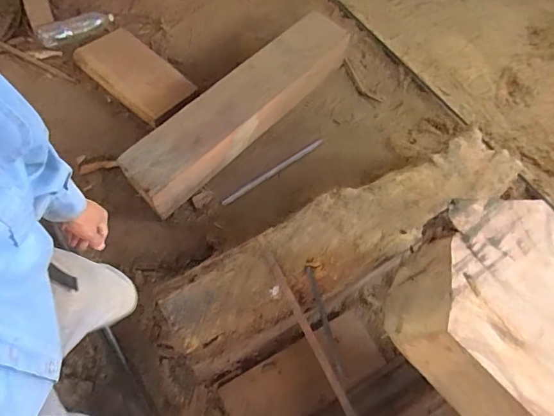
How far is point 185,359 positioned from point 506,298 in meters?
0.862

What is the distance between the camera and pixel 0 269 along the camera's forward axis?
354 millimetres

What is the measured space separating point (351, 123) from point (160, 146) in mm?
779

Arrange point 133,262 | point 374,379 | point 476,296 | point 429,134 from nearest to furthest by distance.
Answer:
point 476,296 < point 374,379 < point 133,262 < point 429,134

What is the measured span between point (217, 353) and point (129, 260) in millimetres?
473

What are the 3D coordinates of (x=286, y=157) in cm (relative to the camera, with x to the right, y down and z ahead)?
(3.5, -19.1, 159.7)

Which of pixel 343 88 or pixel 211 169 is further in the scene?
pixel 343 88

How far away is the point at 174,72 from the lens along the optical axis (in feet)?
5.287

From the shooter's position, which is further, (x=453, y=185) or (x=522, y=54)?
(x=522, y=54)

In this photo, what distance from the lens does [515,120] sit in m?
1.702

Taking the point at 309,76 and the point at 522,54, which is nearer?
the point at 309,76

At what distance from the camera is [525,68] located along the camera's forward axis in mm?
1771

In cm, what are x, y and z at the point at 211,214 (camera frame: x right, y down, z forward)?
(-22.9, 2.4, 146.9)

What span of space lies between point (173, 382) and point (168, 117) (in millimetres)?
879

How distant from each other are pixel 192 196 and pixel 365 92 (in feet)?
2.770

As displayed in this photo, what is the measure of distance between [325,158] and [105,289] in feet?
3.332

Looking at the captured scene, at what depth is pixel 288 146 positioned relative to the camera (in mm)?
1612

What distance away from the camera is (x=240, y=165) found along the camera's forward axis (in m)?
1.573

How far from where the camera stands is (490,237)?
3.075 feet

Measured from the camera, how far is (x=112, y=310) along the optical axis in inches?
30.54

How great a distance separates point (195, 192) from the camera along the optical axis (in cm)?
148.1

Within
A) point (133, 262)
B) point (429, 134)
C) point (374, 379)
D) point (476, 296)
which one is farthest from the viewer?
point (429, 134)

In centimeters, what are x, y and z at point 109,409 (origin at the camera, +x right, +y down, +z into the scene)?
(-46.6, 56.1, 117.5)
